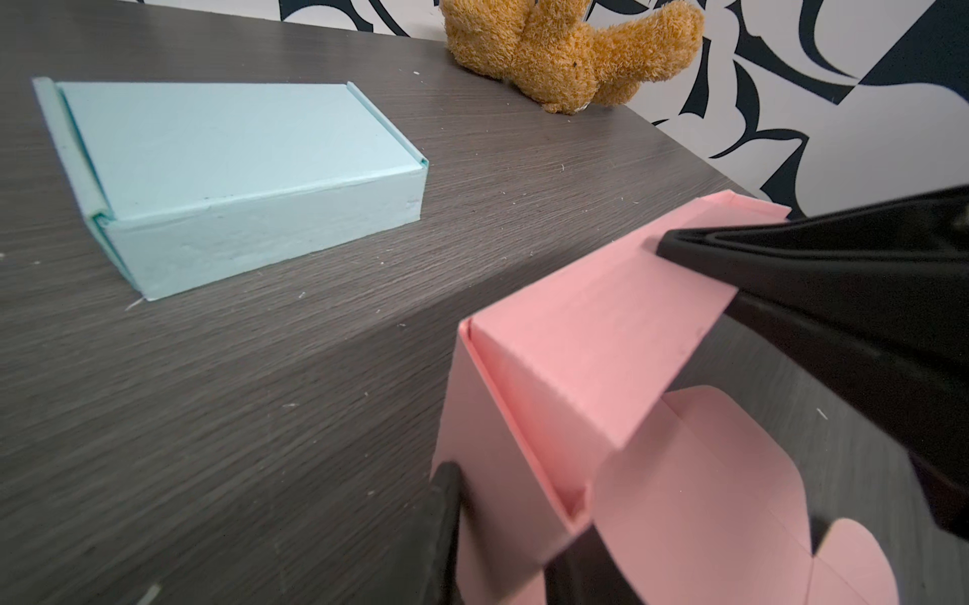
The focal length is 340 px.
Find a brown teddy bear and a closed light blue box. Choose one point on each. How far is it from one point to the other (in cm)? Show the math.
Brown teddy bear: pixel (566, 46), depth ≈ 40.8 cm
Closed light blue box: pixel (235, 172), depth ≈ 16.2 cm
Offset in the image plane ≈ 30.3 cm
Depth offset = 40.8 − 16.2 = 24.6 cm
Distance = √(offset in the image plane² + depth offset²) = √(30.3² + 24.6²) = 39.0 cm
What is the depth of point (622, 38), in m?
0.41
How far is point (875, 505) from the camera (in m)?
0.21
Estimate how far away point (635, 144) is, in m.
0.50
